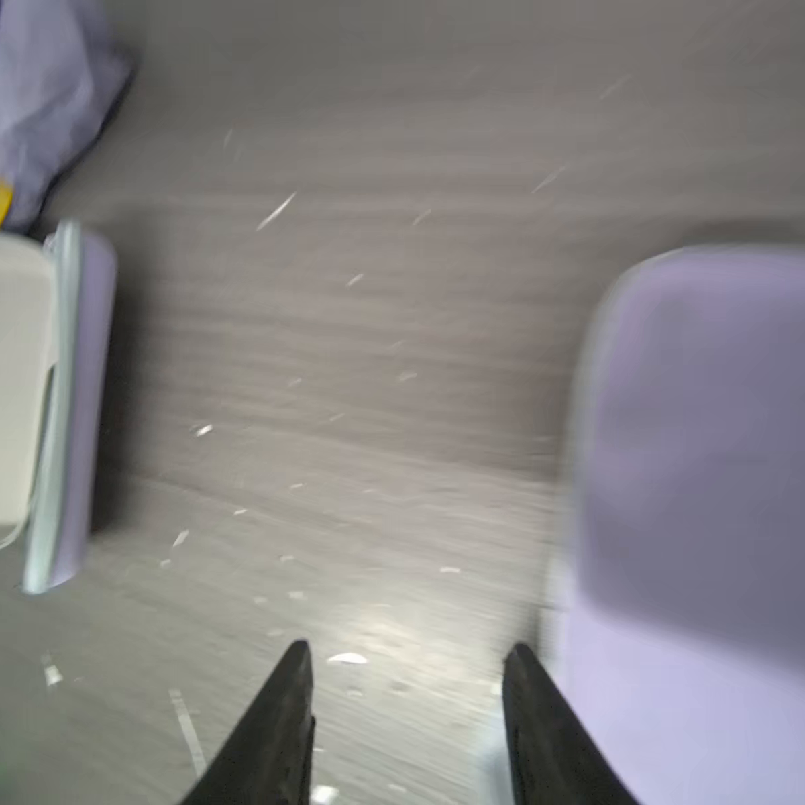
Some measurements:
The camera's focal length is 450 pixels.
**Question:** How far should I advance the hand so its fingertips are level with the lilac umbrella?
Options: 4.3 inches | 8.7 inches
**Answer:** 8.7 inches

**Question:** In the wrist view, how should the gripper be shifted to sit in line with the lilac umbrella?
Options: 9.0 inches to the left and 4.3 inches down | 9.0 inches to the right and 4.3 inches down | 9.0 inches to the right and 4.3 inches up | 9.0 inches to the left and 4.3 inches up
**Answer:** 9.0 inches to the left and 4.3 inches up

